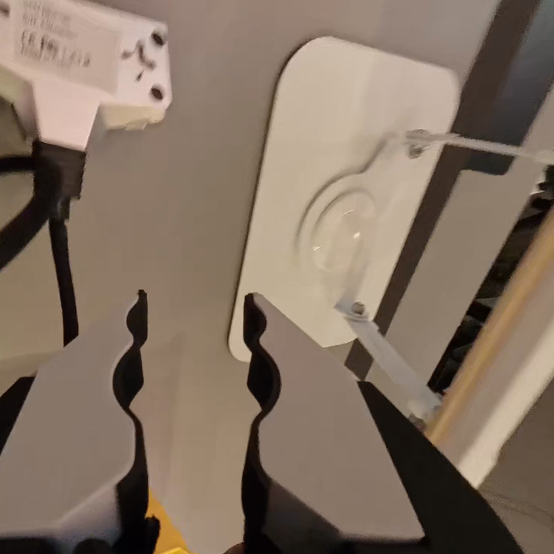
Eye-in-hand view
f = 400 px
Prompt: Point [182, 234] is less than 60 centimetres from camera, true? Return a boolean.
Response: True

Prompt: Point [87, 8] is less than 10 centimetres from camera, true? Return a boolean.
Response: False

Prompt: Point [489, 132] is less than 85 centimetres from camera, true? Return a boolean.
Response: True

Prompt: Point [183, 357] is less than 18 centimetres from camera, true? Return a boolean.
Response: False

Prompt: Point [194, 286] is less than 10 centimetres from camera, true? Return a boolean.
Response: False

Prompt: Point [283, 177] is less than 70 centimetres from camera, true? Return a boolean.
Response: True

